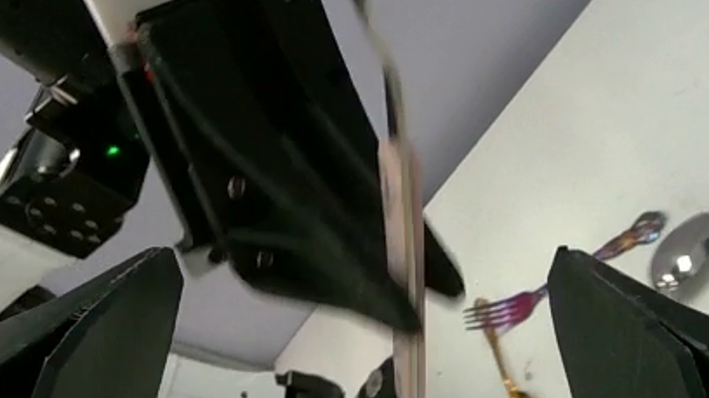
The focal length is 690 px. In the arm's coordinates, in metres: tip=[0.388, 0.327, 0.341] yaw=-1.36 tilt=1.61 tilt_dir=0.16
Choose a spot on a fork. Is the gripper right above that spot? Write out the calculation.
Fork: at (400, 223)
Where the gripper would land: below the image
Offset right in the image ≈ -0.019 m
Offset up in the image ≈ 0.037 m
Image right, in the arm's axes = (cos(yaw), sin(yaw)) = (cos(-1.36), sin(-1.36)) = (0.209, -0.978)
Image up, in the arm's axes = (-sin(yaw), cos(yaw)) = (0.978, 0.209)
Move = offset right × image right + offset up × image up = -0.019 × (0.209, -0.978) + 0.037 × (0.978, 0.209) = (0.032, 0.026) m
Target = tip + move = (0.388, 0.327) + (0.032, 0.026) = (0.420, 0.353) m
Length of the move = √(0.032² + 0.026²) = 0.041 m
Lined up (within 0.02 m)? 0.041 ≥ 0.02, so no
